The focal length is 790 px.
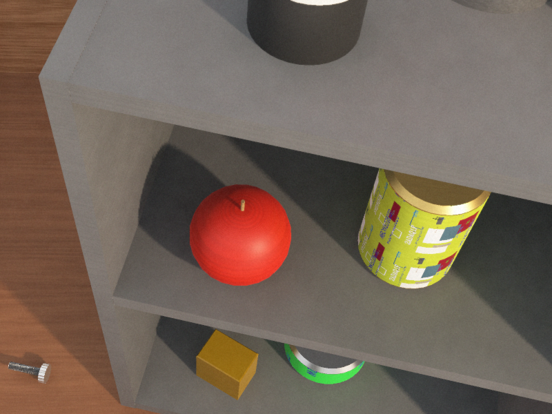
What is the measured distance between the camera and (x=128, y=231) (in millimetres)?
576

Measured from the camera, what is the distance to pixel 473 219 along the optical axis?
523 mm

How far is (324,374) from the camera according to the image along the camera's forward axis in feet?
2.485

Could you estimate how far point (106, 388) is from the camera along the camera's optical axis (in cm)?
77.8

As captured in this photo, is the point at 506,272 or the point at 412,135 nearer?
the point at 412,135

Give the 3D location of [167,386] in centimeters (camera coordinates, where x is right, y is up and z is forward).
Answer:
(-10.6, -17.5, 76.9)

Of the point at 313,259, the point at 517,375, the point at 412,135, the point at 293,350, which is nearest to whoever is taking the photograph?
the point at 412,135

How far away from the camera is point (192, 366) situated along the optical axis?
0.782 m

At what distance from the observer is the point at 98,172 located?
464mm

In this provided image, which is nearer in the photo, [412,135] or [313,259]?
[412,135]

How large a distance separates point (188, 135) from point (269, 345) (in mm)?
256

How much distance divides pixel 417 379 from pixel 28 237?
1.444 ft

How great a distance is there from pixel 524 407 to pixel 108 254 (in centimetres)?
40.0

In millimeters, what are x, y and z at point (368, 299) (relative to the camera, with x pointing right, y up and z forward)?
(68, -68, 583)

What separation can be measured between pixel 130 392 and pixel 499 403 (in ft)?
1.177

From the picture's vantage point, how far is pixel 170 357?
785 mm

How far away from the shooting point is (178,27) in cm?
40.5

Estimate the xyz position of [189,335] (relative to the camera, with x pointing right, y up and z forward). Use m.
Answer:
(-0.087, -0.130, 0.799)

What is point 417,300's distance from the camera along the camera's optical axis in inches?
23.07

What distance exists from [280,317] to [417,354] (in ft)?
0.331

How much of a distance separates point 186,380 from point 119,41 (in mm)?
454

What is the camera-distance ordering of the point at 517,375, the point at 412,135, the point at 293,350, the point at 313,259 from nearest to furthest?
1. the point at 412,135
2. the point at 517,375
3. the point at 313,259
4. the point at 293,350

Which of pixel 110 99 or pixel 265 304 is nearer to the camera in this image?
pixel 110 99
